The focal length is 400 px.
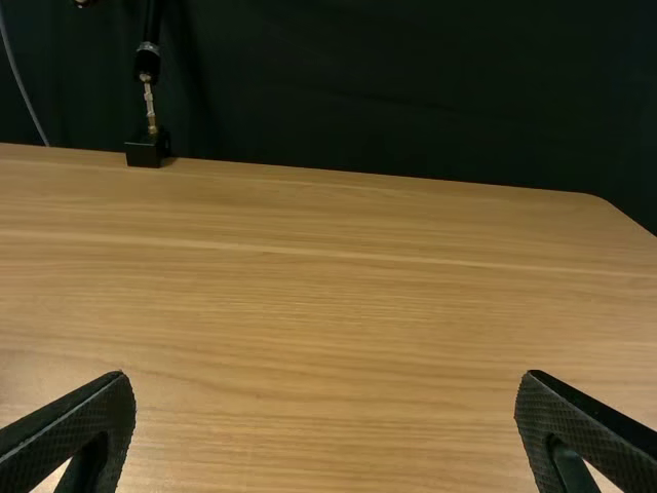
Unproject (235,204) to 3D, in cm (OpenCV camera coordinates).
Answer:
(-10.6, -5.4, 49.2)

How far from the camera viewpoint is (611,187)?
69.0 cm

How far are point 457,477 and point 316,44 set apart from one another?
591mm

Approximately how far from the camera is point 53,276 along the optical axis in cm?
35.2

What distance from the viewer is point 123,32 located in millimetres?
597

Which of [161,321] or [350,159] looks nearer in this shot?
[161,321]

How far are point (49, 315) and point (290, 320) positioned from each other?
0.190 meters

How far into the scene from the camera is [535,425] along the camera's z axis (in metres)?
0.086

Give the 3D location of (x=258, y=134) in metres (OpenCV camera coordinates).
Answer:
(-0.109, -0.196, 0.682)

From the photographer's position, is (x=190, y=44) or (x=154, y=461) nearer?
(x=154, y=461)

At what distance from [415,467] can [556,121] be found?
0.619m

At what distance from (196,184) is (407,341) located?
35.5 centimetres

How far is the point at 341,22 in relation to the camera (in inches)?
23.29

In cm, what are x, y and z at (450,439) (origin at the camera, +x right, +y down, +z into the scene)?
(8.2, 12.2, 25.4)

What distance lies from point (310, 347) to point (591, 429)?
0.825 feet

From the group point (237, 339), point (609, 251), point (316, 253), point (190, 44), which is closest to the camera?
point (237, 339)

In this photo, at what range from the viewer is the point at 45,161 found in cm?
55.1

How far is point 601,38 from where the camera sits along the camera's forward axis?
1.902 feet

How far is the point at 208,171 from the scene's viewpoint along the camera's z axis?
573 mm

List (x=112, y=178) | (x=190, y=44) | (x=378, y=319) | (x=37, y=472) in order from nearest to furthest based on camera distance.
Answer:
(x=37, y=472) < (x=378, y=319) < (x=112, y=178) < (x=190, y=44)

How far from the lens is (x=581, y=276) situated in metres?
0.429

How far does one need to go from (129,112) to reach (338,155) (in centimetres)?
35.7

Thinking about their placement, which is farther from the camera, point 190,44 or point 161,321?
point 190,44
